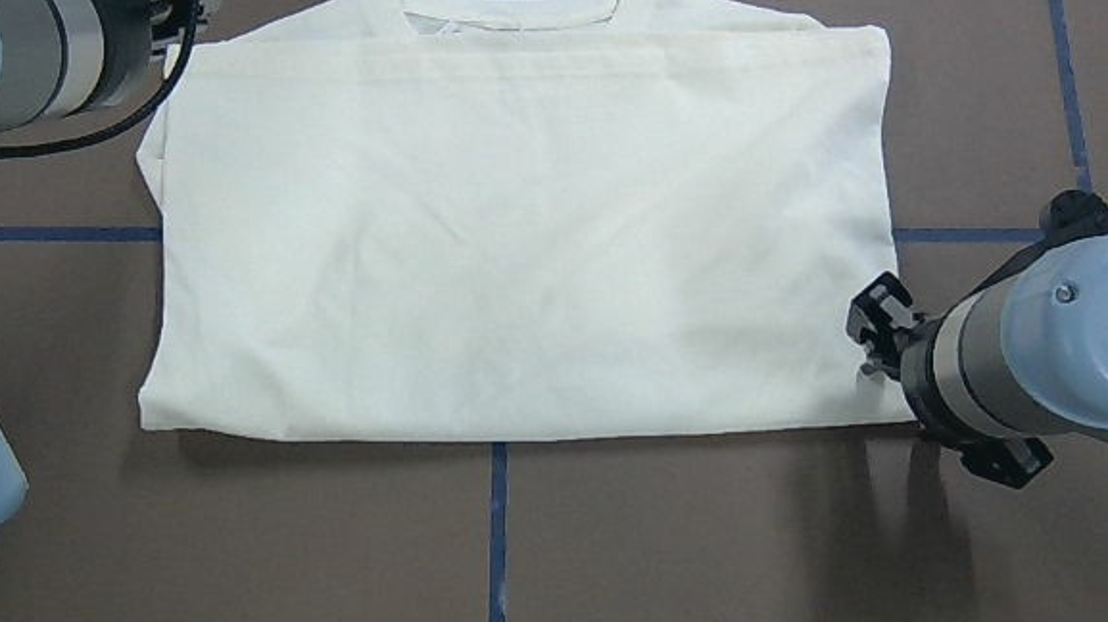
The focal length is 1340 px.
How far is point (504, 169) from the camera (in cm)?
90.6
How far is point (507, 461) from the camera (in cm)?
84.8
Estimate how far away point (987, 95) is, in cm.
94.2
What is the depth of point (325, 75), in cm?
93.7
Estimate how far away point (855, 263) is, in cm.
87.0
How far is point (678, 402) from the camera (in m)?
0.84
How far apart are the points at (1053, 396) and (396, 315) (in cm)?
44.0
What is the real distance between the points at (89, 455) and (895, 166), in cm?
57.1
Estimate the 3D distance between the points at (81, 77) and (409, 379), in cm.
29.7
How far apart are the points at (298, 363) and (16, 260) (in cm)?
22.0
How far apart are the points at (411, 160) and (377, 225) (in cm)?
5.9
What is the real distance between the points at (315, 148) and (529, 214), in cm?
15.5
